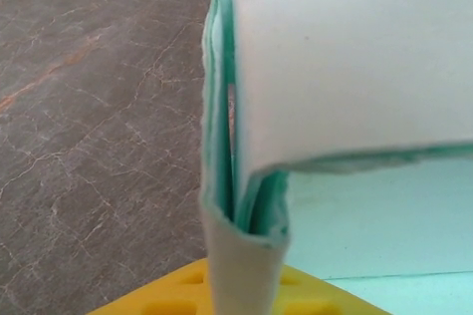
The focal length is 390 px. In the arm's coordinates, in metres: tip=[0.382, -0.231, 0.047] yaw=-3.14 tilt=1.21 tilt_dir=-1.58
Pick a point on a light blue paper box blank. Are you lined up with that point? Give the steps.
Light blue paper box blank: at (391, 146)
Going straight down, the gripper lands at: (240, 281)
Offset right in the picture ≈ 0.020 m
Offset up in the picture ≈ -0.005 m (as if seen from straight overhead; perspective puts the point's pixel above the landing spot)
Picture right, in the arm's axes = (cos(yaw), sin(yaw)) = (cos(-3.14), sin(-3.14)) = (-1.000, -0.002)
Picture up, in the arm's axes = (-sin(yaw), cos(yaw)) = (0.002, -1.000)
Move = offset right × picture right + offset up × picture up = 0.020 × (-1.000, -0.002) + (-0.005) × (0.002, -1.000) = (-0.020, 0.005) m
New position = tip + move = (0.382, -0.231) + (-0.020, 0.005) = (0.362, -0.226) m
Distance to move = √((-0.020)² + 0.005²) = 0.021 m
Lined up (within 0.02 m)? 0.021 ≥ 0.02, so no
